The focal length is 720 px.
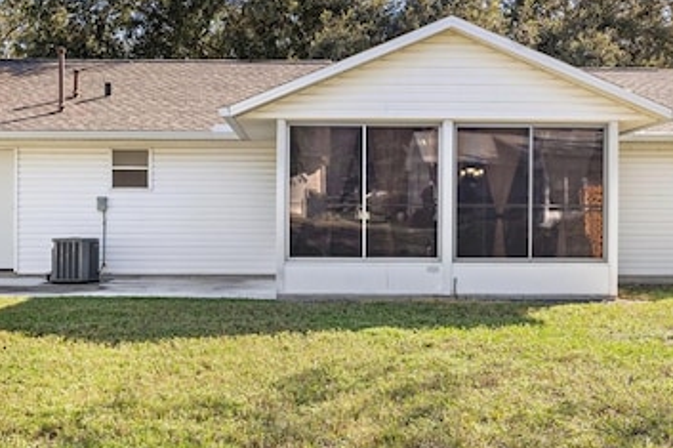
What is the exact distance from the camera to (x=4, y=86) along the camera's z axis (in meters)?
13.4

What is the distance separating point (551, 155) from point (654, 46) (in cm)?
1742

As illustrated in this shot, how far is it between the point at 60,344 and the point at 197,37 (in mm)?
17876

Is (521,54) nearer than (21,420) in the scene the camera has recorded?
No

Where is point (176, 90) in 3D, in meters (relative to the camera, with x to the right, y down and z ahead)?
(-2.98, -2.48, 13.38)

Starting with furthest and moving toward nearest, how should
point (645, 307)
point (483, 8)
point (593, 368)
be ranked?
point (483, 8) > point (645, 307) > point (593, 368)

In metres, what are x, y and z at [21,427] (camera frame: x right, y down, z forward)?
(-1.82, 1.18, 4.17)

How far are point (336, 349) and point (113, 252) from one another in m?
6.52

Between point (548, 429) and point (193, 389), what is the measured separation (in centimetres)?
235

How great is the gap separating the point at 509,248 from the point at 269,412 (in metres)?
5.59

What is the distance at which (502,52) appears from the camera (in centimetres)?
913

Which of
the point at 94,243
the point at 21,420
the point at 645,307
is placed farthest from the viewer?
the point at 94,243

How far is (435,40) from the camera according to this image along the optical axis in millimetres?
9174

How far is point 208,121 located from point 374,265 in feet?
14.0

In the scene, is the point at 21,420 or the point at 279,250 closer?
the point at 21,420

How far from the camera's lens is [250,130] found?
10388 mm

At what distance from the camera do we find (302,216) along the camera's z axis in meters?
9.25

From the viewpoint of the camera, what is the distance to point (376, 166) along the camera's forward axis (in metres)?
9.23

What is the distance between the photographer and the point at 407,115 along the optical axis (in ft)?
29.9

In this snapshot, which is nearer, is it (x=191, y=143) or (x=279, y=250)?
(x=279, y=250)

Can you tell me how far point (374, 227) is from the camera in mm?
9289

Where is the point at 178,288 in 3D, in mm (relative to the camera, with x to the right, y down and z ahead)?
(-2254, 921, 10280)

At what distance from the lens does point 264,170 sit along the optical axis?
11815mm
